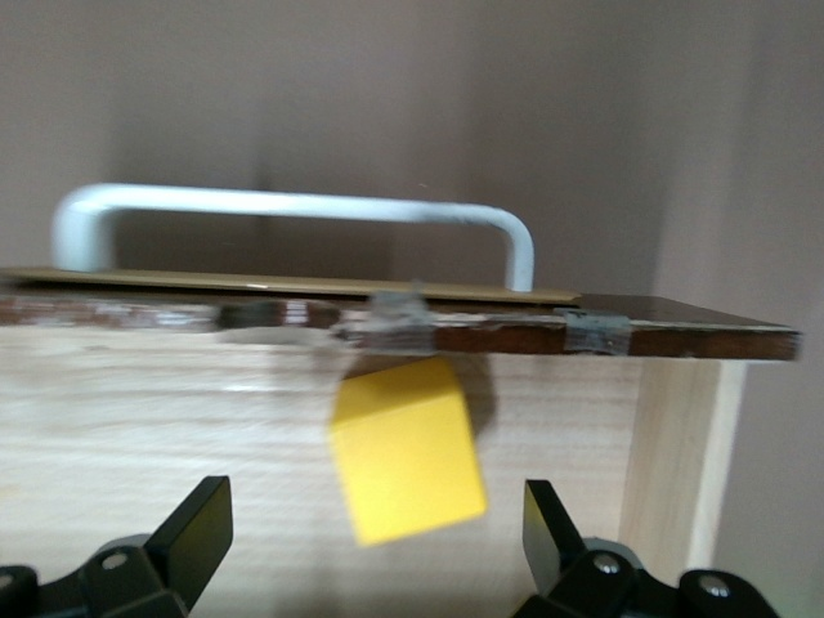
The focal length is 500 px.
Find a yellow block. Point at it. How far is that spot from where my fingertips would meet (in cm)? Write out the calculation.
Where the fingertips would meet: pixel (382, 492), depth ≈ 16.4 cm
Yellow block: pixel (404, 447), depth ≈ 18.9 cm
Forward = object depth - fingertip depth = 18.9 - 16.4 = 2.5 cm
Right of the fingertips ≈ 0.7 cm
Down from the fingertips ≈ -0.8 cm
Straight-line distance = sqrt(forward^2 + right^2 + down^2) = sqrt(2.5^2 + 0.7^2 + (-0.8)^2) = 2.7 cm
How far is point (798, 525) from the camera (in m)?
0.396
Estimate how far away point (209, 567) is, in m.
0.133
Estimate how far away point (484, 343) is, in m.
0.145
